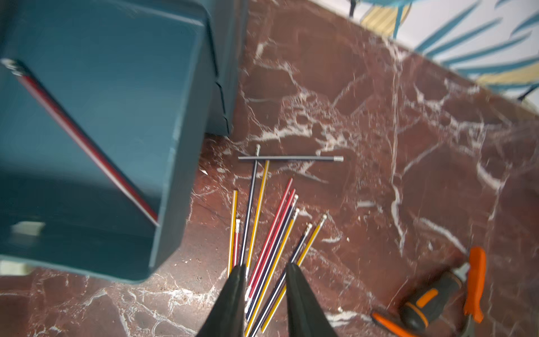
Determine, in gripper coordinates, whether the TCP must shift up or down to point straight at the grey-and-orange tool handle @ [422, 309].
down
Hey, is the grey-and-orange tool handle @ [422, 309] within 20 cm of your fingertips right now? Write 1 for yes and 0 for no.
0
